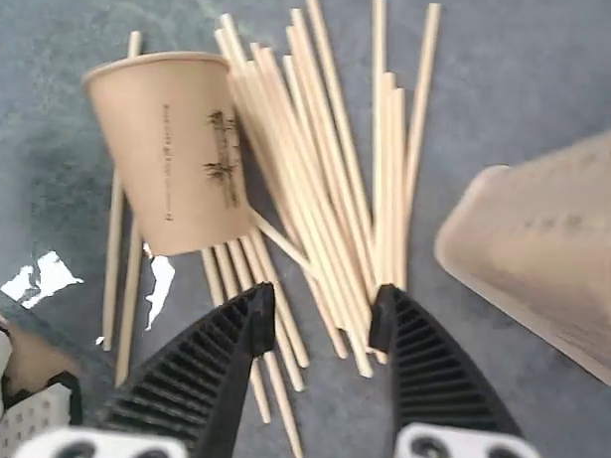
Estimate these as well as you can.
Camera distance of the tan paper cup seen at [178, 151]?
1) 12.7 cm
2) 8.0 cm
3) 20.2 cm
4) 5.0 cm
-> 3
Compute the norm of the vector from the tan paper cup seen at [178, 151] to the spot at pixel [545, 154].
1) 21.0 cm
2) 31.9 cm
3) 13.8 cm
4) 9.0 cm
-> 1
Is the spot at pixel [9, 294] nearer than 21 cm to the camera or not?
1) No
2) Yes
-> 1
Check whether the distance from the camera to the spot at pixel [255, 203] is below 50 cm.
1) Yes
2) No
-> 1
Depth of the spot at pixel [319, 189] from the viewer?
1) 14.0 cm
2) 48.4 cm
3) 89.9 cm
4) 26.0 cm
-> 4
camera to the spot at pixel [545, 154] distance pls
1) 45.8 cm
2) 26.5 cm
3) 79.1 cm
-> 2
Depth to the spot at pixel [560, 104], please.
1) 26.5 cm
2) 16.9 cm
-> 1
